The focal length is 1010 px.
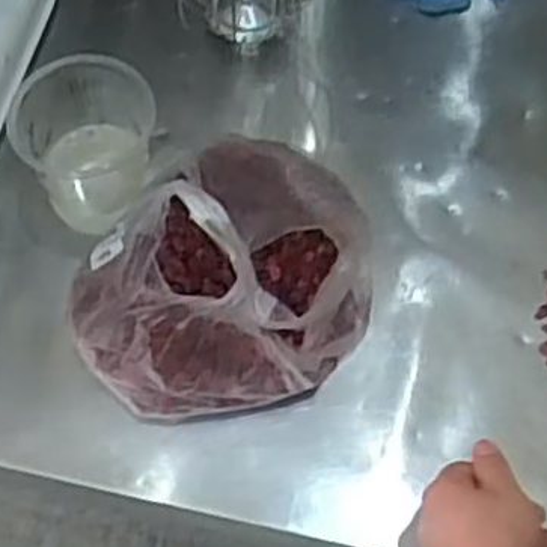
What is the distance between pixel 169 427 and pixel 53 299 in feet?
0.46

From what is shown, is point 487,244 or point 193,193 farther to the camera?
point 487,244

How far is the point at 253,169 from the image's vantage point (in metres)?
0.70

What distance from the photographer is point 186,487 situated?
2.121 feet

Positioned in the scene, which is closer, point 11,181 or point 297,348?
point 297,348

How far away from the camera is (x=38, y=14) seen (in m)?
0.79

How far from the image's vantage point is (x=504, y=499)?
53.2cm

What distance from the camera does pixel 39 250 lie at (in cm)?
73.7

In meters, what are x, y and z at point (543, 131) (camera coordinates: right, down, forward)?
(0.205, -0.108, 0.767)

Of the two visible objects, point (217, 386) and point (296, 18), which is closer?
point (217, 386)

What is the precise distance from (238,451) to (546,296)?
24.0cm

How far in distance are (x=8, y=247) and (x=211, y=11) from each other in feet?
0.78

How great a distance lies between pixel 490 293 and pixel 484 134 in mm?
133

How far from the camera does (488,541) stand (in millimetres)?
494

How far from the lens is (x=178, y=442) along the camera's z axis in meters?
0.65

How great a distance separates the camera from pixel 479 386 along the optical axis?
0.68 meters

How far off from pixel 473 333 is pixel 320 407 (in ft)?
0.39

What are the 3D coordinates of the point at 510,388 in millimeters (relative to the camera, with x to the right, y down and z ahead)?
(158, 76, 676)

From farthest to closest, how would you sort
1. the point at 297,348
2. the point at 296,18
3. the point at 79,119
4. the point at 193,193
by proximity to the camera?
the point at 296,18 → the point at 79,119 → the point at 297,348 → the point at 193,193

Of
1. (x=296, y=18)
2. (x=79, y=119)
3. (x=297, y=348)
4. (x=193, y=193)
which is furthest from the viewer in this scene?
(x=296, y=18)

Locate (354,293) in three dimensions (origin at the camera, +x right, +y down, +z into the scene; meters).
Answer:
(0.054, 0.013, 0.673)

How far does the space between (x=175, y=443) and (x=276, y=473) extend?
6.8 cm

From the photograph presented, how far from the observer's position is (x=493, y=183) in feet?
2.45
